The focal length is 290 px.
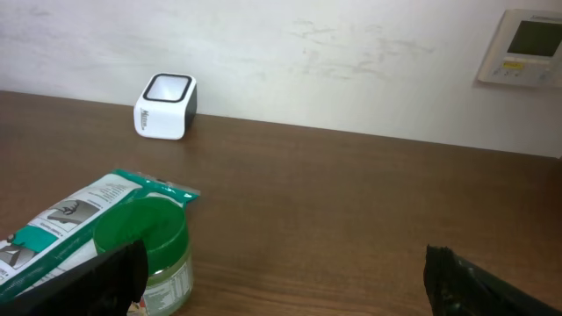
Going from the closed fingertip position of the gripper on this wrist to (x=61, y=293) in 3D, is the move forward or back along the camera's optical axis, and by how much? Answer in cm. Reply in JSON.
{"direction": "back", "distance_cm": 3.2}

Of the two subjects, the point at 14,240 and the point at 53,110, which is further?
the point at 53,110

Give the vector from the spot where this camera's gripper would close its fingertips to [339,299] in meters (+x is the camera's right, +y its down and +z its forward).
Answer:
(0.058, 0.102, 0.176)

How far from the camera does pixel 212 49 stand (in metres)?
0.570

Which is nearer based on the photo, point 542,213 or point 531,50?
point 542,213

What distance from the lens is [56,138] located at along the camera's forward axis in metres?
0.487

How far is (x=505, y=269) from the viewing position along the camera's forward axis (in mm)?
324

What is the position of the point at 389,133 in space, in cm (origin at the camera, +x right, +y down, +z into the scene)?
(24.3, -5.1, 62.2)

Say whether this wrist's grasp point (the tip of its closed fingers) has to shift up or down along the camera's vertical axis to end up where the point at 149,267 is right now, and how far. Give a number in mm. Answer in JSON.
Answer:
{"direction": "down", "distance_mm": 43}

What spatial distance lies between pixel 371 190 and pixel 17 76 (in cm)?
79.6

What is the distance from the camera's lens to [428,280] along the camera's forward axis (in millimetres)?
93

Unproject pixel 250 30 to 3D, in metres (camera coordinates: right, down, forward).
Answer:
(-0.053, -0.243, 0.545)

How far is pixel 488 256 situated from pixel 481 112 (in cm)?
36.0

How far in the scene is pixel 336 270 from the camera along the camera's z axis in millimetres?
301

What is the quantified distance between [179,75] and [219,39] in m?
0.105

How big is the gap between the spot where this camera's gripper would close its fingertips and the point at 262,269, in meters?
0.214

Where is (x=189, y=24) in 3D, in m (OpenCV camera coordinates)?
(-0.173, -0.258, 0.550)

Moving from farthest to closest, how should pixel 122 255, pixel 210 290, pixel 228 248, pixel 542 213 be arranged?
pixel 542 213 → pixel 228 248 → pixel 210 290 → pixel 122 255

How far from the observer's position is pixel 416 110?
23.23 inches

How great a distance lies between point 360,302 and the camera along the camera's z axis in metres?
0.270

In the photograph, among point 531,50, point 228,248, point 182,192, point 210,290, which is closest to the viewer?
point 210,290

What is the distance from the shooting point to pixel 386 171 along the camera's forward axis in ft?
1.616

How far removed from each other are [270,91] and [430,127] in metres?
0.352

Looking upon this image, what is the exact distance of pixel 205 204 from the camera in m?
0.373

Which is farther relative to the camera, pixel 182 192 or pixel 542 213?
pixel 542 213

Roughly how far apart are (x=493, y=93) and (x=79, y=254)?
716mm

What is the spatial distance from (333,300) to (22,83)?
2.631 feet
